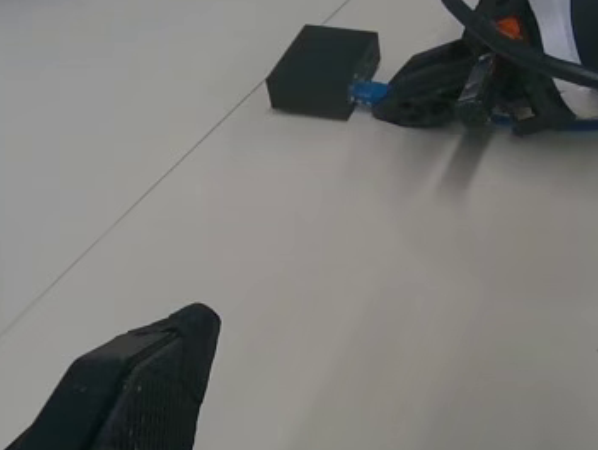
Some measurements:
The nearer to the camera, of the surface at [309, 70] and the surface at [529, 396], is the surface at [529, 396].
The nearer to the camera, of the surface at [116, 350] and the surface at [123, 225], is the surface at [116, 350].
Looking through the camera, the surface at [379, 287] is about 0.266 metres away.
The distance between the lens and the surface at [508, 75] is 0.281 metres.
